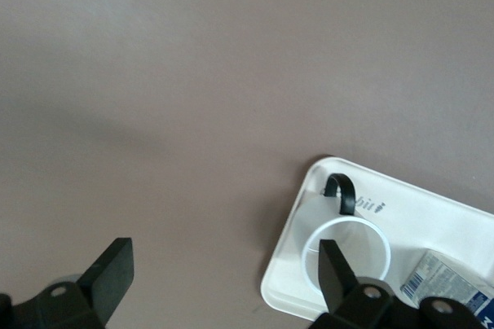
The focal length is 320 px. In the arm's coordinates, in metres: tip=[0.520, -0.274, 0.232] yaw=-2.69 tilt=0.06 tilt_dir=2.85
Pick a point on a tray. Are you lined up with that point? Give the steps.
Tray: at (407, 211)
Where the gripper would land: (229, 163)
Offset right in the picture ≈ 0.232 m
Offset up in the picture ≈ -0.070 m
Picture right, in the arm's axes = (cos(yaw), sin(yaw)) = (cos(-2.69), sin(-2.69)) = (-0.900, -0.436)
Picture up, in the arm's axes = (-sin(yaw), cos(yaw)) = (0.436, -0.900)
Move = offset right * picture right + offset up * picture up = 0.232 * (-0.900, -0.436) + (-0.070) * (0.436, -0.900) = (-0.239, -0.038) m
Target = tip + move = (0.520, -0.274) + (-0.239, -0.038) = (0.281, -0.312) m
Distance to move = sqrt((-0.239)^2 + (-0.038)^2) = 0.242 m
Lined up (within 0.02 m)? 0.242 >= 0.02, so no
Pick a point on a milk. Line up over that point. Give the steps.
Milk: at (456, 287)
Where the gripper would land: (229, 163)
Offset right in the picture ≈ 0.254 m
Offset up in the picture ≈ -0.136 m
Picture right, in the arm's axes = (cos(yaw), sin(yaw)) = (cos(-2.69), sin(-2.69)) = (-0.900, -0.436)
Picture up, in the arm's axes = (-sin(yaw), cos(yaw)) = (0.436, -0.900)
Move = offset right * picture right + offset up * picture up = 0.254 * (-0.900, -0.436) + (-0.136) * (0.436, -0.900) = (-0.288, 0.012) m
Target = tip + move = (0.520, -0.274) + (-0.288, 0.012) = (0.232, -0.262) m
Distance to move = sqrt((-0.288)^2 + 0.012^2) = 0.288 m
Already lined up (within 0.02 m)? 0.288 >= 0.02, so no
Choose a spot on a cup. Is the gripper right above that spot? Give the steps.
Cup: at (347, 244)
Where the gripper would land: (229, 163)
Offset right in the picture ≈ 0.149 m
Offset up in the picture ≈ -0.108 m
Picture right, in the arm's axes = (cos(yaw), sin(yaw)) = (cos(-2.69), sin(-2.69)) = (-0.900, -0.436)
Picture up, in the arm's axes = (-sin(yaw), cos(yaw)) = (0.436, -0.900)
Move = offset right * picture right + offset up * picture up = 0.149 * (-0.900, -0.436) + (-0.108) * (0.436, -0.900) = (-0.181, 0.032) m
Target = tip + move = (0.520, -0.274) + (-0.181, 0.032) = (0.339, -0.242) m
Distance to move = sqrt((-0.181)^2 + 0.032^2) = 0.184 m
Lined up (within 0.02 m)? 0.184 >= 0.02, so no
